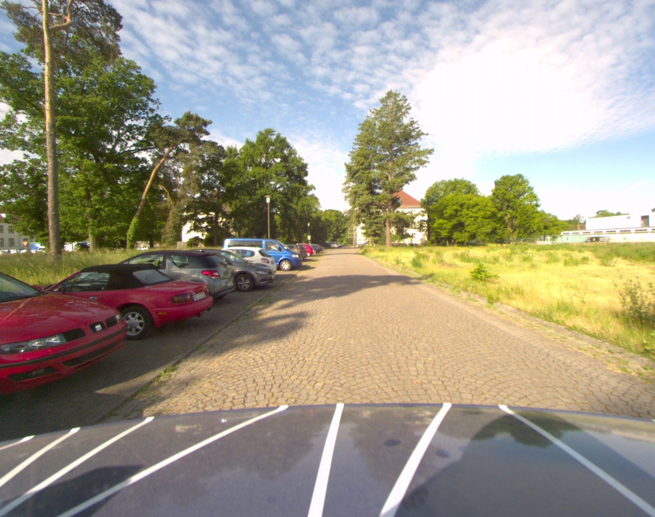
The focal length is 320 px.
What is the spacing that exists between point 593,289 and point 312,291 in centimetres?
919

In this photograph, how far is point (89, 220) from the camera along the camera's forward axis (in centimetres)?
3875

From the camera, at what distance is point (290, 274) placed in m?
17.7

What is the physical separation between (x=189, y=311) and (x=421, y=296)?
6867mm

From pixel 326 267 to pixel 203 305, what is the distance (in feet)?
51.5

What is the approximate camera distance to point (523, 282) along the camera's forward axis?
1150cm

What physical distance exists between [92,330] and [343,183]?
6146 cm

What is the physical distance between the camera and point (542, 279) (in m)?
11.7

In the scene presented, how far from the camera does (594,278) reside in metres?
11.9

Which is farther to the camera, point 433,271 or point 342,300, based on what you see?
point 433,271

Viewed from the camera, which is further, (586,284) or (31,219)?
(31,219)

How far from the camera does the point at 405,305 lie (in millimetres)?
8399

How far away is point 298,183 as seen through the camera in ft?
251

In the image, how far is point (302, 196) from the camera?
7269 cm

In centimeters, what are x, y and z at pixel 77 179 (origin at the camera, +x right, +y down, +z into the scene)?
(-2731, -872, 3587)

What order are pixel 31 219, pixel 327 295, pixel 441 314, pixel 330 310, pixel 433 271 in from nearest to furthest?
pixel 441 314 < pixel 330 310 < pixel 327 295 < pixel 433 271 < pixel 31 219

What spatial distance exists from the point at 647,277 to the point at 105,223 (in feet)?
165

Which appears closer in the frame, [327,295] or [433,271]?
[327,295]

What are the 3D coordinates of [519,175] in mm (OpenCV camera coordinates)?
(29362, -12656, 46432)

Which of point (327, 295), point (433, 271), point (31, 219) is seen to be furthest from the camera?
point (31, 219)

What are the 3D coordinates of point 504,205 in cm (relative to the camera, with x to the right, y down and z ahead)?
(2778, -825, 4795)

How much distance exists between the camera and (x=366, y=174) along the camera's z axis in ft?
188

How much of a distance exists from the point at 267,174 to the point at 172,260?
59.5 meters
